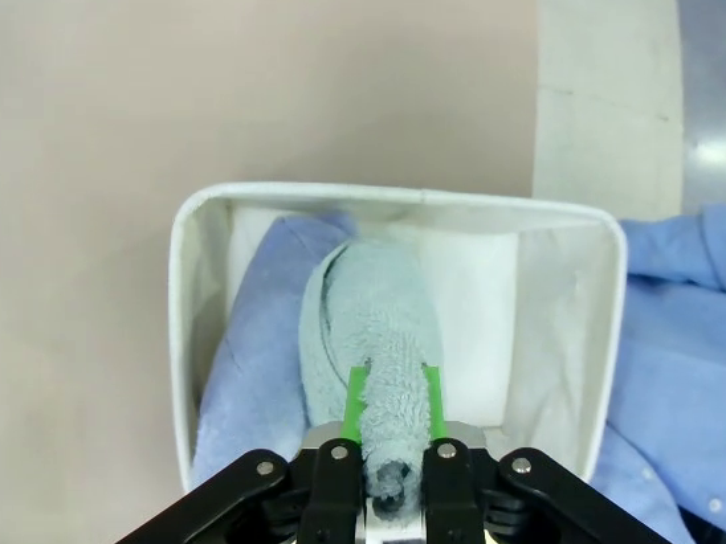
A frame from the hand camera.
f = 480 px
If I'm looking through this camera, how far away is pixel x=441, y=80?
A: 20.4cm
B: 76.5cm
C: 39.5cm
D: 10.6cm

C

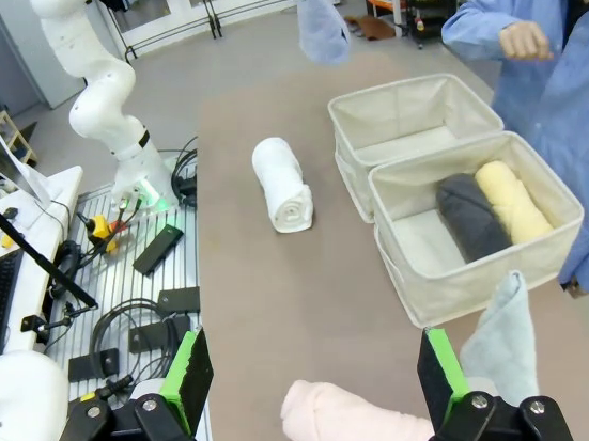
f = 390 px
If I'm looking through this camera, how far away is pixel x=99, y=98?
A: 80.0cm
B: 142.7cm

A

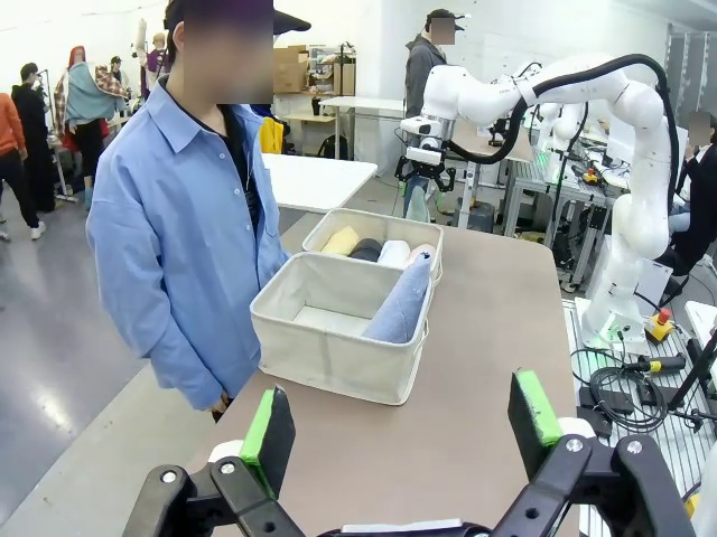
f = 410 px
If I'm looking through this camera, how far away is pixel x=459, y=56?
A: 115.9cm
B: 215.1cm
C: 399.4cm
D: 62.4cm

C

